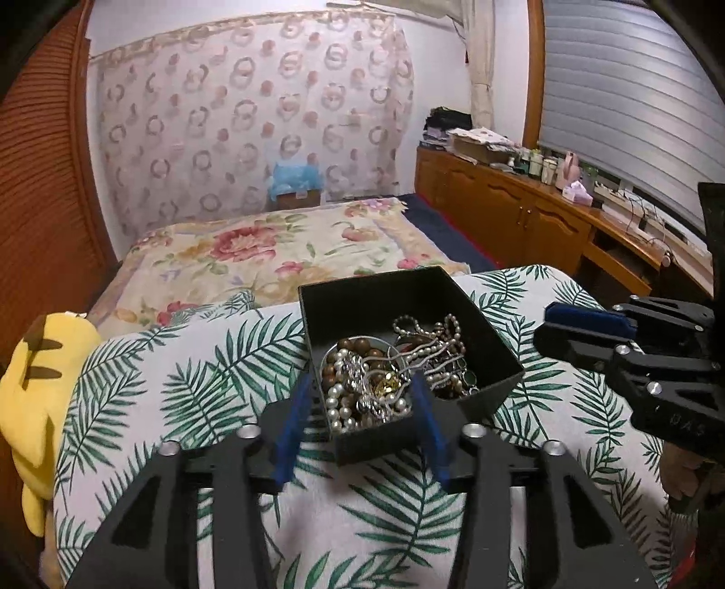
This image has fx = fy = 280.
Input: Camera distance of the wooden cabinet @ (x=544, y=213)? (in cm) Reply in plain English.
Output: The wooden cabinet @ (x=544, y=213) sits 111.5 centimeters from the camera.
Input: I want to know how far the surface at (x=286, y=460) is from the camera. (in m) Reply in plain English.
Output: From where the picture was taken, the surface at (x=286, y=460) is about 0.071 meters away.
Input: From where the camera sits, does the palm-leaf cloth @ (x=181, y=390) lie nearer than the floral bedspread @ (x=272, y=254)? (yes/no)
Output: yes
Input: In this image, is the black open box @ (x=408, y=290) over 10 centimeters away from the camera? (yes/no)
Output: yes
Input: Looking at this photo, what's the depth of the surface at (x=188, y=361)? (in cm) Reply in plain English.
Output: In camera coordinates, the surface at (x=188, y=361) has a depth of 21.9 centimeters.
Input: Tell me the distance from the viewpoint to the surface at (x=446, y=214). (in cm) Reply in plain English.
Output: In camera coordinates, the surface at (x=446, y=214) has a depth of 186.6 centimeters.
